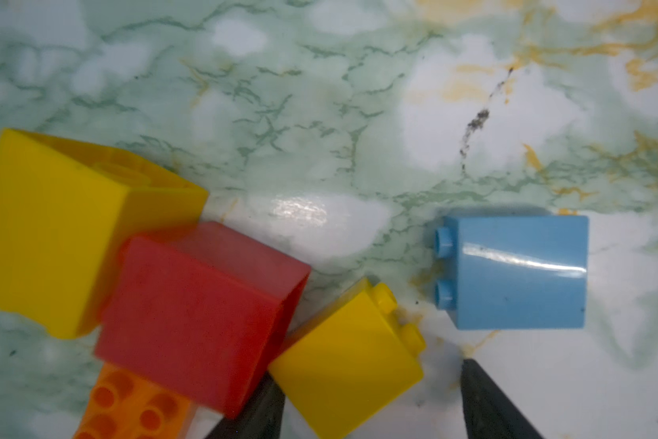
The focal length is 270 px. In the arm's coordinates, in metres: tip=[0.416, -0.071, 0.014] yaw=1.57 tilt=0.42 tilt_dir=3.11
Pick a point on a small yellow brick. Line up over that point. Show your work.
Small yellow brick: at (345, 365)
Where the gripper would land: (367, 374)
Error right in the image ≈ -0.007 m
Error up in the image ≈ 0.012 m
Image right, in the arm's axes = (cos(yaw), sin(yaw)) = (cos(1.57), sin(1.57)) = (0.001, 1.000)
Image up, in the arm's axes = (-sin(yaw), cos(yaw)) = (-1.000, 0.001)
Move = error right × image right + error up × image up = -0.007 × (0.001, 1.000) + 0.012 × (-1.000, 0.001) = (-0.012, -0.007) m
Goal = tip + move = (0.416, -0.071) + (-0.012, -0.007) = (0.404, -0.078) m
Length of the move = √((-0.012)² + (-0.007)²) = 0.014 m
Lined up before moving (within 0.02 m)? 0.014 < 0.02, so yes
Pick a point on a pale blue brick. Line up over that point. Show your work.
Pale blue brick: at (517, 272)
Where the gripper would land: (367, 374)
Error right in the image ≈ 0.043 m
Error up in the image ≈ 0.038 m
Image right, in the arm's axes = (cos(yaw), sin(yaw)) = (cos(1.57), sin(1.57)) = (0.001, 1.000)
Image up, in the arm's axes = (-sin(yaw), cos(yaw)) = (-1.000, 0.001)
Move = error right × image right + error up × image up = 0.043 × (0.001, 1.000) + 0.038 × (-1.000, 0.001) = (-0.038, 0.043) m
Goal = tip + move = (0.416, -0.071) + (-0.038, 0.043) = (0.378, -0.028) m
Length of the move = √((-0.038)² + 0.043²) = 0.057 m
Lined up before moving (within 0.02 m)? 0.057 ≥ 0.02, so no
